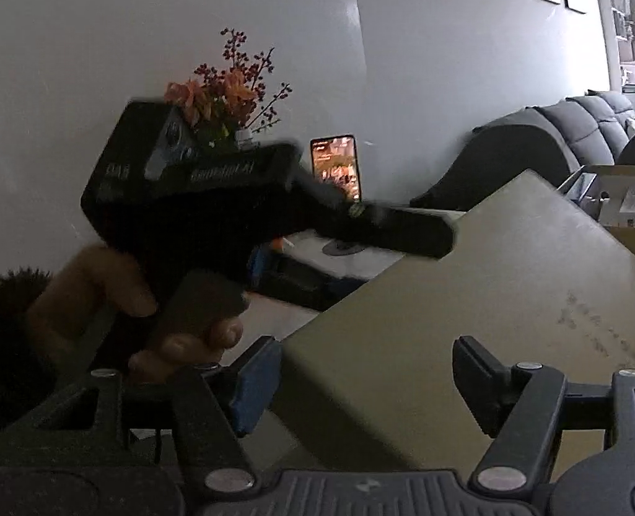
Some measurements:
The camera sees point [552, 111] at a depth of 6.7 feet.
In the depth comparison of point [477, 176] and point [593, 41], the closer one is point [477, 176].
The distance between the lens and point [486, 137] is 4.8 feet.
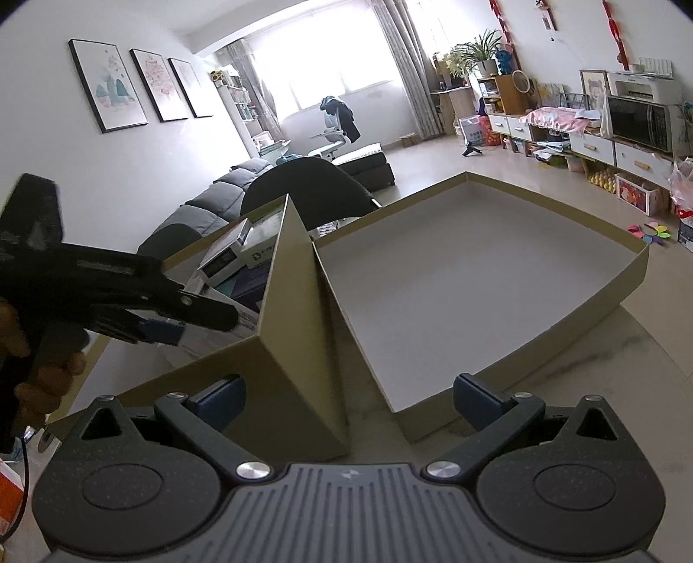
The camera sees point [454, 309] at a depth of 0.9 feet.
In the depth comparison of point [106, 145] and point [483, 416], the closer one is point [483, 416].
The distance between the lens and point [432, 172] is 9.8 feet.
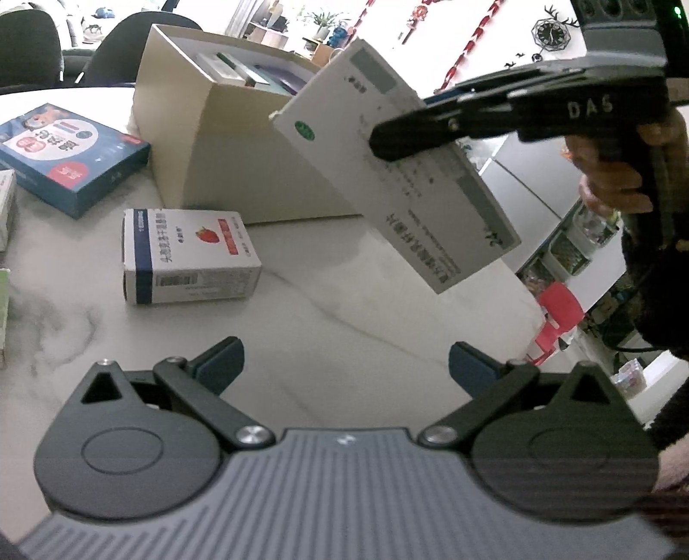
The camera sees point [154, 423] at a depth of 0.2 feet.
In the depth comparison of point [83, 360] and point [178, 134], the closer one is point [83, 360].
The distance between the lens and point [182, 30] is 1.0 feet.
